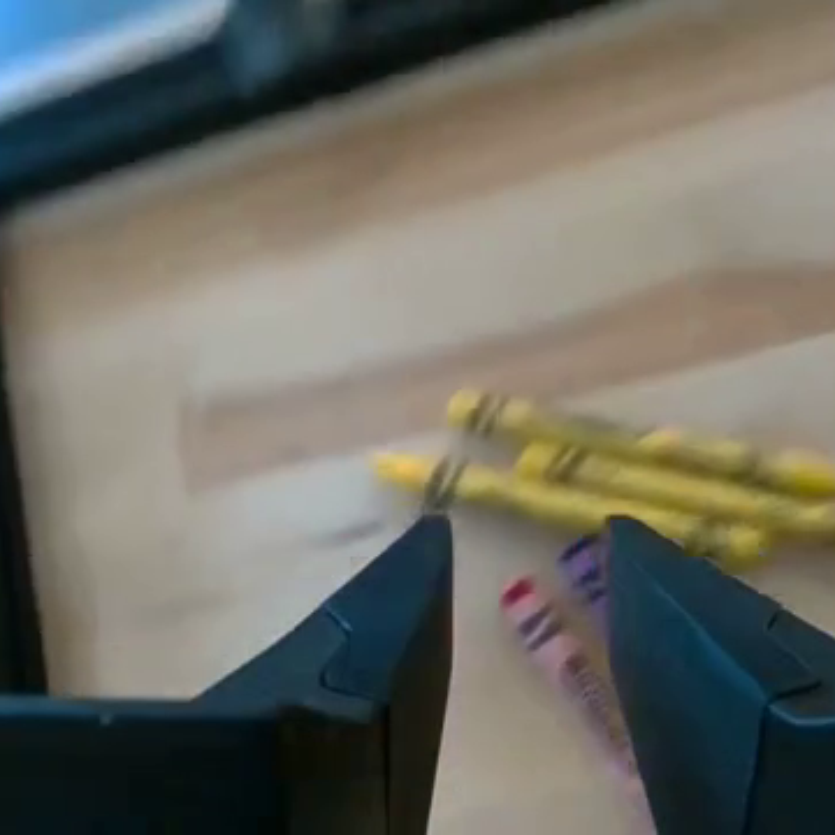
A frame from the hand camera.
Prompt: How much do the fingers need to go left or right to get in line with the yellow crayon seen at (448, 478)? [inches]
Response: 0.6 inches left

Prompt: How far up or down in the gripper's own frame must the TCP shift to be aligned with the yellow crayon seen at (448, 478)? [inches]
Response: 0.8 inches down

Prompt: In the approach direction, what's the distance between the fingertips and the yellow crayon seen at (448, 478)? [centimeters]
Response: 7.2 centimeters

